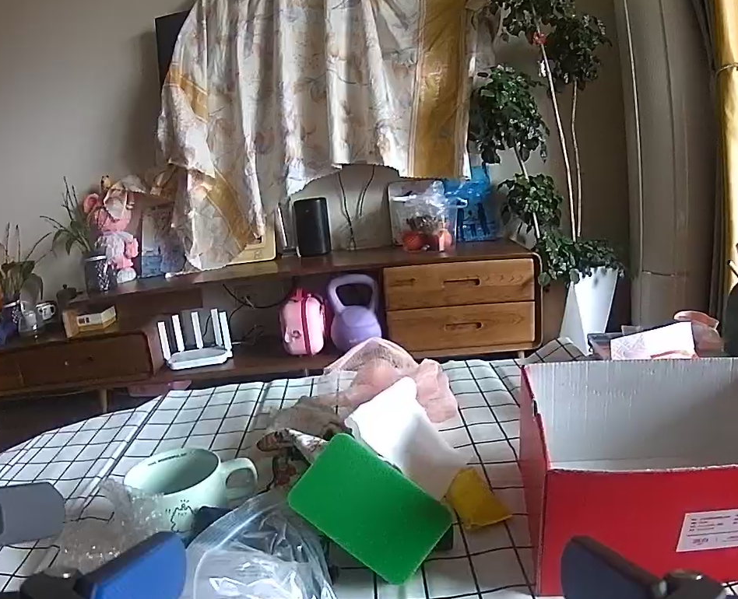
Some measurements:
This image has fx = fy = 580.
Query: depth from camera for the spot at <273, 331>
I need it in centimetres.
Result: Estimated at 224.0 cm.
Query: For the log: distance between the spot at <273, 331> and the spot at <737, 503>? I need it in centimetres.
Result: roughly 202.0 cm
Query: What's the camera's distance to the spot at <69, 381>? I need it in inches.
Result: Depth: 78.3 in.
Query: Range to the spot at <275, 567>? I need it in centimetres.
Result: I'd say 34.8 cm.
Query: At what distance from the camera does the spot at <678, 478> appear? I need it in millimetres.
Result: About 320 mm from the camera.
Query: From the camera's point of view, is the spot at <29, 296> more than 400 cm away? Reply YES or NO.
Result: NO
